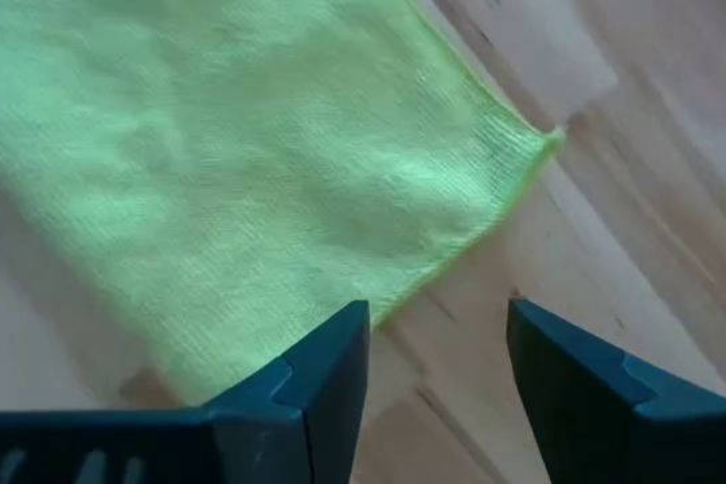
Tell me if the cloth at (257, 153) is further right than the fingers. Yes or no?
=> no
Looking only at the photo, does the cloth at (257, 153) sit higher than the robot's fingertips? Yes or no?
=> yes
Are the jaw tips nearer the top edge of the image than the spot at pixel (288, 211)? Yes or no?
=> no
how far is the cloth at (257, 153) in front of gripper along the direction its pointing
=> 0.065m
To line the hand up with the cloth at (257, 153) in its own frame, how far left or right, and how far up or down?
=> left by 0.063m; up by 0.030m
